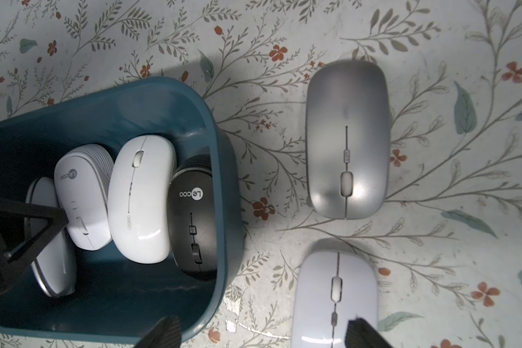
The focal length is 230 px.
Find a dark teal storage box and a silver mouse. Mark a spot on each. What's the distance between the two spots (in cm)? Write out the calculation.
Dark teal storage box: at (126, 293), depth: about 22.3 cm
Silver mouse: at (348, 112), depth: about 15.8 cm
Offset across the image: about 23.9 cm
Depth offset = 22.3 - 15.8 = 6.5 cm
Total distance = sqrt(offset across the image^2 + depth offset^2) = sqrt(23.9^2 + 6.5^2) = 24.8 cm
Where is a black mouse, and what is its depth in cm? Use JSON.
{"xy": [190, 200], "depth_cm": 17.7}
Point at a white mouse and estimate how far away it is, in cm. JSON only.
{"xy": [144, 164], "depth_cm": 19.6}
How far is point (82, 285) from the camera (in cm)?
24.3
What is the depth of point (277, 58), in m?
0.197
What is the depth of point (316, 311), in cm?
16.1
